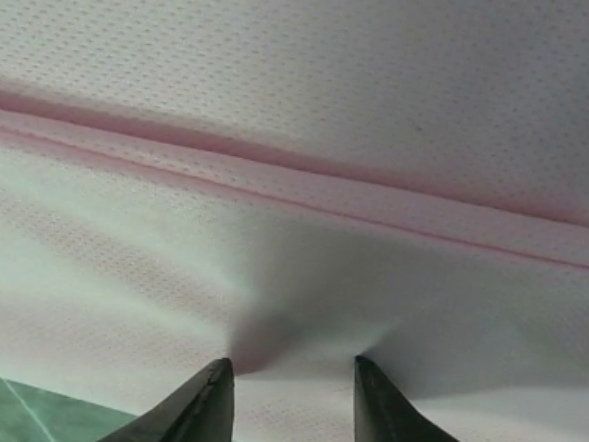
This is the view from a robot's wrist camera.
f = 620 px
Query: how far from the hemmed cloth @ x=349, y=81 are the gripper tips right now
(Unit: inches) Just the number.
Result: 3.1
